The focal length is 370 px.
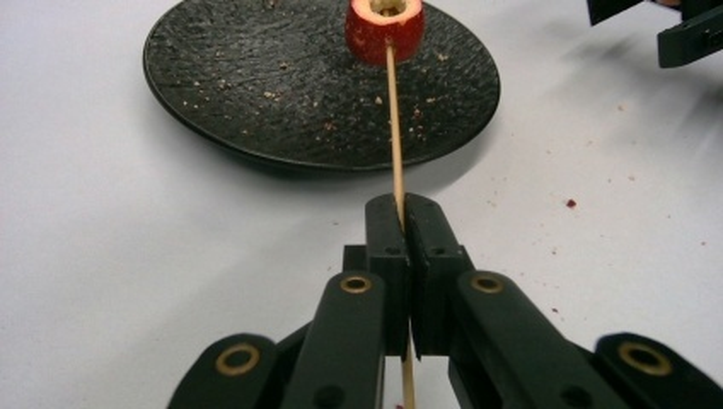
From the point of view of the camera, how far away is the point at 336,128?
19.4cm

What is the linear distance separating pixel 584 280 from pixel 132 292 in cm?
19.2

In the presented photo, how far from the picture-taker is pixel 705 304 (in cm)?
16.8

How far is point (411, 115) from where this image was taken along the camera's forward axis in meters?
0.209

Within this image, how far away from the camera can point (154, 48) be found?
19.8cm

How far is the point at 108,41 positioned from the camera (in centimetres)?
23.9

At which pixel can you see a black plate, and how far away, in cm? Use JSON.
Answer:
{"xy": [254, 94], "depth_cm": 20.4}

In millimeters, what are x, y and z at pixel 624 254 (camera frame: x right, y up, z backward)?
(129, -25, -181)

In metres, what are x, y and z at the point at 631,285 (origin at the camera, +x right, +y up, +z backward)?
(0.125, -0.037, -0.170)

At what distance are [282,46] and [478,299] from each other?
222 millimetres

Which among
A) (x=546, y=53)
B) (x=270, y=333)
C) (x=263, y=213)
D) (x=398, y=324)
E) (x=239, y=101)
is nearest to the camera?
(x=398, y=324)

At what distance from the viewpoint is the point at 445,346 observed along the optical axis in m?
0.078

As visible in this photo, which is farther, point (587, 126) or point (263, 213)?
point (587, 126)

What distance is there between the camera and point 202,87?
194mm

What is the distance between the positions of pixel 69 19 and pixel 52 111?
0.332ft

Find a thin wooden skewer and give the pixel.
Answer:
(394, 128)

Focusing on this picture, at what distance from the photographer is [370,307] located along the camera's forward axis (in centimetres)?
6.4

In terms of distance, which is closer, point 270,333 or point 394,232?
point 394,232

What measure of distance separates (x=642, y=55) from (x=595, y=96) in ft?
0.340
